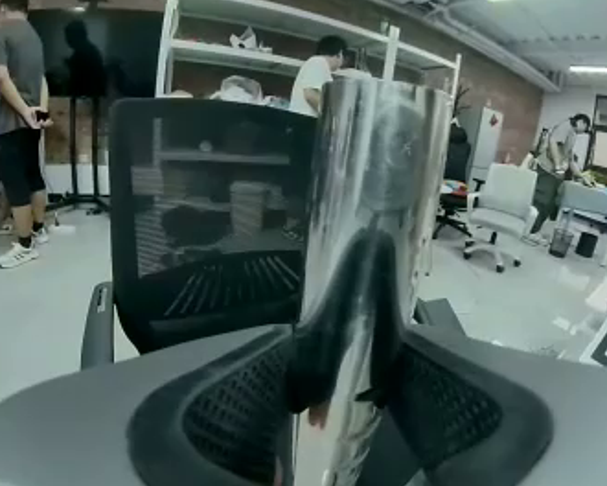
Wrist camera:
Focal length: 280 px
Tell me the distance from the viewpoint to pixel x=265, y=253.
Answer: 0.635 metres
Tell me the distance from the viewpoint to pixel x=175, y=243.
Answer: 0.536 metres
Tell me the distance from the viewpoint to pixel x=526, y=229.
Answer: 2.051 metres
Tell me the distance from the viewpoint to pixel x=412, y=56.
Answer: 2.499 metres
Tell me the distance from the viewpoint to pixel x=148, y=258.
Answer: 0.504 metres
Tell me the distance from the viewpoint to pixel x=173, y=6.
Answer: 1.536 metres
